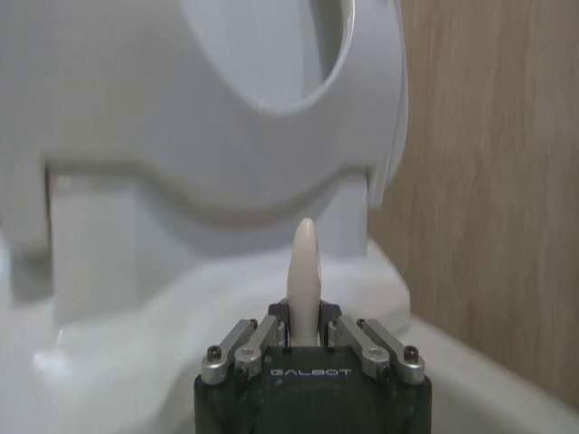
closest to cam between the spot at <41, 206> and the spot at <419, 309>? spot at <41, 206>
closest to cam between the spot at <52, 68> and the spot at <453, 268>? spot at <52, 68>
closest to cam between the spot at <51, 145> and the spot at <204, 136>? spot at <51, 145>
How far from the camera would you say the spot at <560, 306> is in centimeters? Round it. 49
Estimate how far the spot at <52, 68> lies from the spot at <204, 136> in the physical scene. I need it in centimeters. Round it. 9
